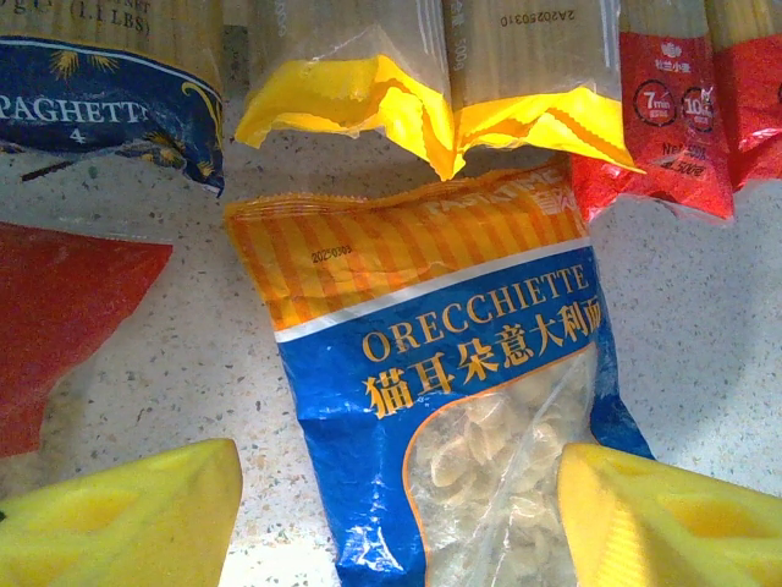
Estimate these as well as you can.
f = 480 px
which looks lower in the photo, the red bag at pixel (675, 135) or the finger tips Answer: In the photo, the finger tips appear lower than the red bag at pixel (675, 135).
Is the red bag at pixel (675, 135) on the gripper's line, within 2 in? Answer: No.
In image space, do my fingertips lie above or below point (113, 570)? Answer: In the 2D image, the fingertips are above point (113, 570).
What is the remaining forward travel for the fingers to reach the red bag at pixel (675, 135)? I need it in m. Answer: 0.142 m in the pointing direction.
